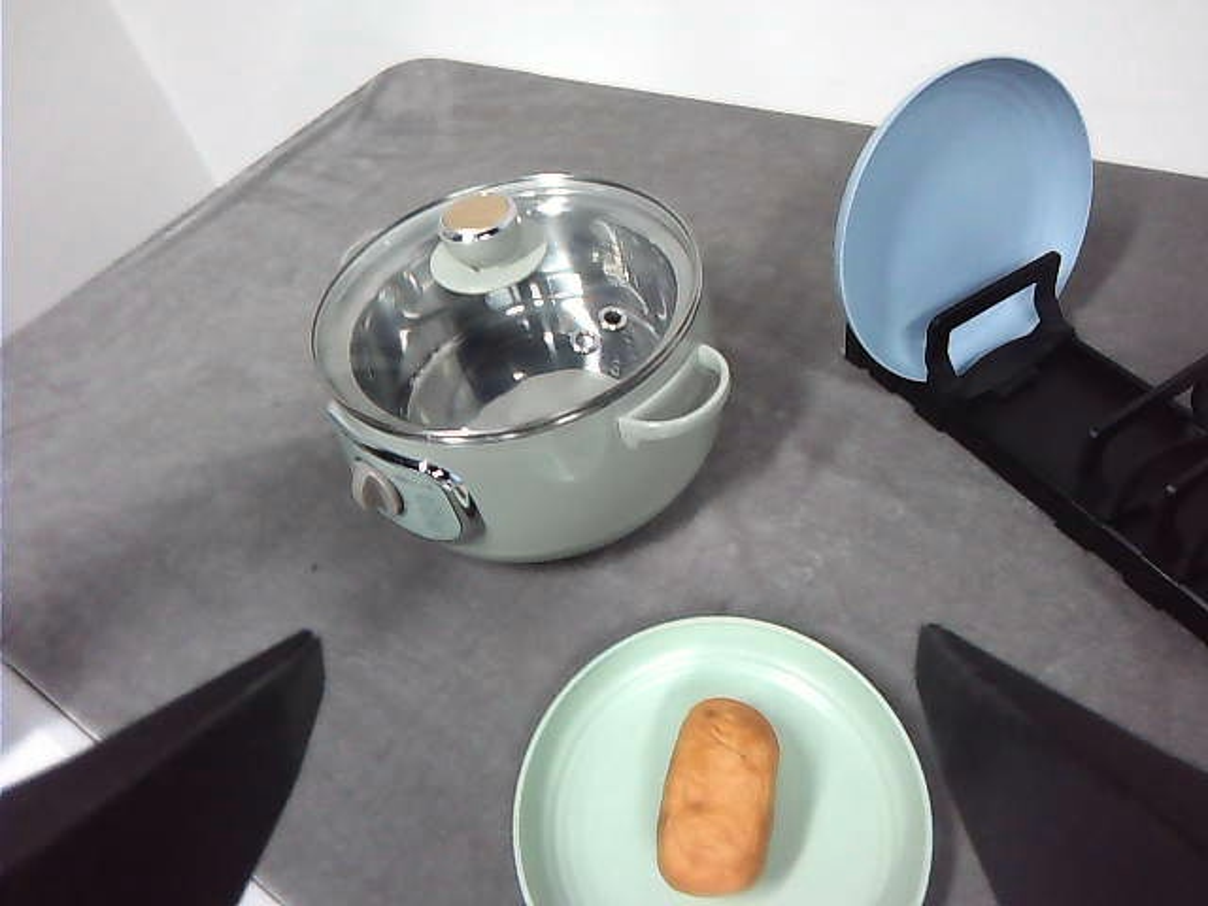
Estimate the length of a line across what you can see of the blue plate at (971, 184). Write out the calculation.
Physical span ≈ 19.4 cm
Edge pixels: (839, 289), (1084, 126)
Span in pixels = √((1084 - 839)² + (289 - 126)²) = 294 px
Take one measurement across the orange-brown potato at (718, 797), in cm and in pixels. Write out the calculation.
Physical span ≈ 5.0 cm
Edge pixels: (663, 792), (772, 802)
Span in pixels = √((772 - 663)² + (802 - 792)²) = 109 px
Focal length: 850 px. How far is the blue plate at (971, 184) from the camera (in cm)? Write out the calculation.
Depth = focal length · physical span / span in pixels = 850 · 19.4 / 294 = 56.1 cm
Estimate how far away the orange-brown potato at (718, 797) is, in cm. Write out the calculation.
Depth = focal length · physical span / span in pixels = 850 · 5.0 / 109 = 39.0 cm
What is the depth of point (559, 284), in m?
0.605
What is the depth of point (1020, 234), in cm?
57.6
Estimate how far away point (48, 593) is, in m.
0.600
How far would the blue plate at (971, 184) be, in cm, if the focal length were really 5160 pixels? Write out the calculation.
Depth = focal length · physical span / span in pixels = 5160 · 19.4 / 294 = 340.5 cm
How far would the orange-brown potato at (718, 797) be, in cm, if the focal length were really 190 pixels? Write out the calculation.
Depth = focal length · physical span / span in pixels = 190 · 5.0 / 109 = 8.7 cm
